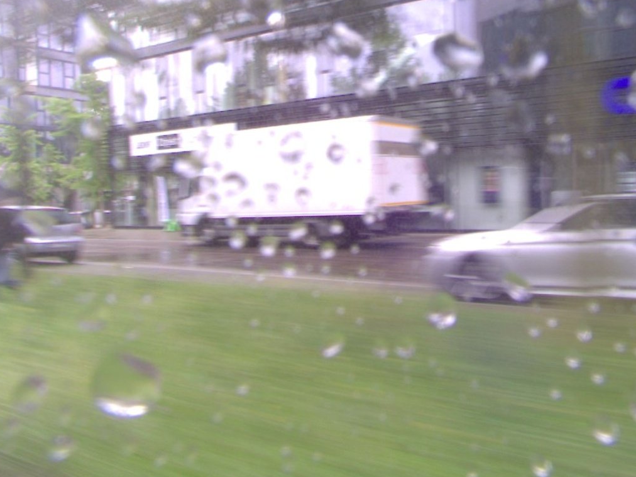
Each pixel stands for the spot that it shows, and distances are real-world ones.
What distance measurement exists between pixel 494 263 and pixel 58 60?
8.36m

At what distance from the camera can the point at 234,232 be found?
19.5 meters

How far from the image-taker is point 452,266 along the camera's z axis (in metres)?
8.58

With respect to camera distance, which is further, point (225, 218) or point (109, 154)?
point (109, 154)

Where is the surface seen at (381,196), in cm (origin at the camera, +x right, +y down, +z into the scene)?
(169, -107, 1610)

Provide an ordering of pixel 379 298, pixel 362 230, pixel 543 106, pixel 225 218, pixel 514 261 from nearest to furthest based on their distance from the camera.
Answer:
pixel 379 298 < pixel 514 261 < pixel 362 230 < pixel 543 106 < pixel 225 218

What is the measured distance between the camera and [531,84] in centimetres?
1832

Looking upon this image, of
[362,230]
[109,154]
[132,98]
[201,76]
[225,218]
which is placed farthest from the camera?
[109,154]

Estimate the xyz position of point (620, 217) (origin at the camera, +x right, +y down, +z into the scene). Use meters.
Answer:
(3.68, -0.24, 7.12)

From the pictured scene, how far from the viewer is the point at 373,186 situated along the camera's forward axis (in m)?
16.3

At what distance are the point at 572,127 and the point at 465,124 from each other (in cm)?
1493

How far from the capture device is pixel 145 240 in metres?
24.6

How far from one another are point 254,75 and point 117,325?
24267 millimetres

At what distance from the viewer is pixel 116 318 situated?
6821mm

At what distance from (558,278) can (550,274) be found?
0.13m

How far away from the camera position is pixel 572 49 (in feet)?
17.1

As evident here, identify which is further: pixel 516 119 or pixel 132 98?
pixel 132 98

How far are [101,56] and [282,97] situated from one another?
49.8 feet

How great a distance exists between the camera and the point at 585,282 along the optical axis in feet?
17.5

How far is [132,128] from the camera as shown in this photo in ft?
102

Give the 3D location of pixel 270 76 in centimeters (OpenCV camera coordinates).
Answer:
(-224, -752, 2997)

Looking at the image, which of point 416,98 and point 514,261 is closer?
point 514,261

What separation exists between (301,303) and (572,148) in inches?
136
